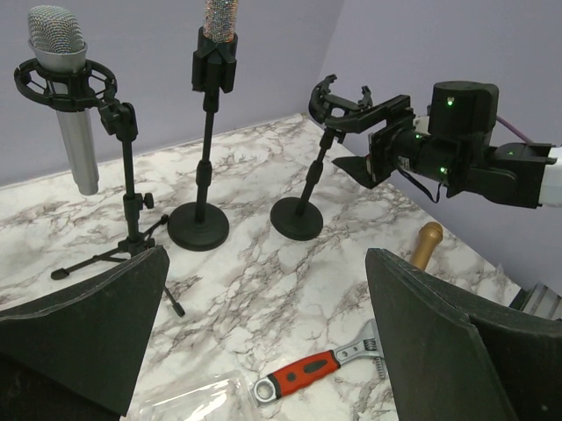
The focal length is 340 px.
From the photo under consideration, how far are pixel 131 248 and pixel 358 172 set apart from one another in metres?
0.361

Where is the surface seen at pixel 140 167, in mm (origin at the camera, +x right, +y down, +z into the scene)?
(-293, -98, 705)

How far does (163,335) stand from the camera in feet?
1.583

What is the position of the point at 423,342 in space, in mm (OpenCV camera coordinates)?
(38, 35, 92)

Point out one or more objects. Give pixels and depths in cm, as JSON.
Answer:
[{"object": "gold microphone", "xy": [427, 243], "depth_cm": 70.3}, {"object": "red-handled adjustable wrench", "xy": [320, 373], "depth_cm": 48.5}]

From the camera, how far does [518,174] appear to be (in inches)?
14.83

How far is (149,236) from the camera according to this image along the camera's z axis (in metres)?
0.551

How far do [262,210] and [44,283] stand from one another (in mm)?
384

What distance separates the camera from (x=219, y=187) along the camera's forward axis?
0.720m

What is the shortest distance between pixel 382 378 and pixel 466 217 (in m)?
0.478

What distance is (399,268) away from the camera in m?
0.115

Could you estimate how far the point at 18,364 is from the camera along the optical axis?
0.064 m

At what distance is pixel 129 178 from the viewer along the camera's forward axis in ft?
1.353

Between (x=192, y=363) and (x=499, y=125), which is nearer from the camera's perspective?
(x=192, y=363)

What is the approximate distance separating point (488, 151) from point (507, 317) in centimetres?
40.0

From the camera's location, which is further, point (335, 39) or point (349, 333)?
point (335, 39)

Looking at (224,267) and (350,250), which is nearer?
(224,267)

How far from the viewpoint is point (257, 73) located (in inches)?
32.23
